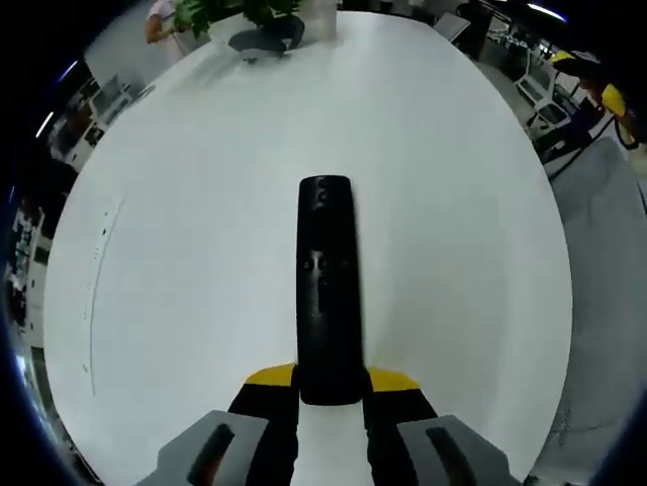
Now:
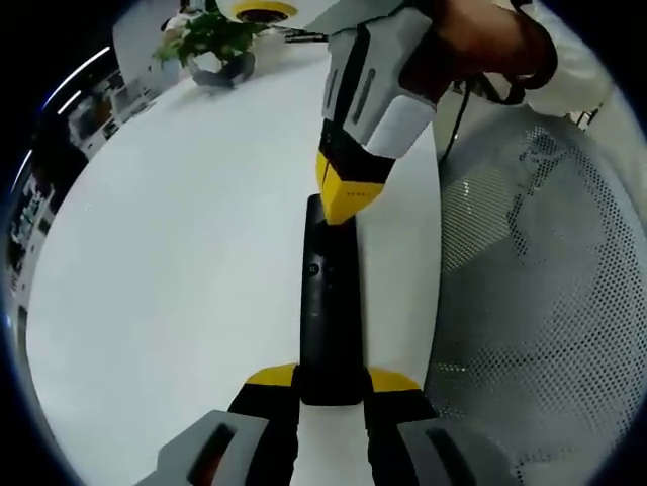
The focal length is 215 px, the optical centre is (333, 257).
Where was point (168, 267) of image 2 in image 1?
[406, 327]
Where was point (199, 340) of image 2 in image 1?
[472, 384]
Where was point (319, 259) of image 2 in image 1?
moved
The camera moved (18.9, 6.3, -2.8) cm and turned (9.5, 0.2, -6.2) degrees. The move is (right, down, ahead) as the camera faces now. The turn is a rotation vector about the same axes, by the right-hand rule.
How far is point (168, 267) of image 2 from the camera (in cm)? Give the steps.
Same point in image 1: (406, 327)
Lens distortion: too large to triangulate
Estimated depth ≈ 14.9 cm
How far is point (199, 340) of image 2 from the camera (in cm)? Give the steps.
Same point in image 1: (472, 384)
Lens distortion: too large to triangulate
Estimated depth ≈ 12.5 cm
